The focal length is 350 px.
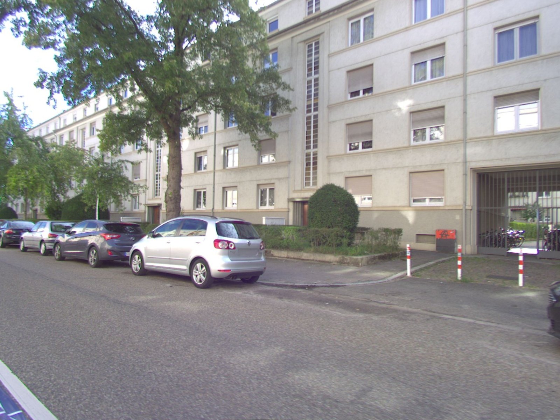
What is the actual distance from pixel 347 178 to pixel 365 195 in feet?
4.55

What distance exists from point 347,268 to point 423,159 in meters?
9.02

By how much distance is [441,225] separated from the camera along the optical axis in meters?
16.8

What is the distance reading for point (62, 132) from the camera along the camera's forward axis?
47.8 m

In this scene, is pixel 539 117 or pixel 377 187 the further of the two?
pixel 377 187

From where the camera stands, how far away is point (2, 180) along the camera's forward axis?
29.9 m

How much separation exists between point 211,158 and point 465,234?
1852 centimetres

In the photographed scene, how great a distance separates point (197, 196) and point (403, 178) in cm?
1719

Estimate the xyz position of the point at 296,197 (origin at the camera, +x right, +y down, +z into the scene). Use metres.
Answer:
(1.05, -0.76, 22.13)

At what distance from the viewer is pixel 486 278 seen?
9.72m

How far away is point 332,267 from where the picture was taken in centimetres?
1137

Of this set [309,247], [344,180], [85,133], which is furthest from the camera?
[85,133]

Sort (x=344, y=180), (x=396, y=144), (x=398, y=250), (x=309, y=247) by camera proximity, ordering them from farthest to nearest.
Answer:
1. (x=344, y=180)
2. (x=396, y=144)
3. (x=398, y=250)
4. (x=309, y=247)

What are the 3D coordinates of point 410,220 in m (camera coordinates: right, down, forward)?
(6.45, 0.49, 17.65)

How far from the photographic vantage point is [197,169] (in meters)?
28.9

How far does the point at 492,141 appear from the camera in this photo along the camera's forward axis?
15646mm

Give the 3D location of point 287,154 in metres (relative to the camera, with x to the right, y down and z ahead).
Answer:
(0.44, -3.50, 22.65)

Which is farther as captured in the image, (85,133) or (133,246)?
(85,133)

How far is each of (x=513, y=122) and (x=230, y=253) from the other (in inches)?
583

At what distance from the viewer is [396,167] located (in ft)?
59.8

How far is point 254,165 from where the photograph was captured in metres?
24.3

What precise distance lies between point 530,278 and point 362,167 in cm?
1059
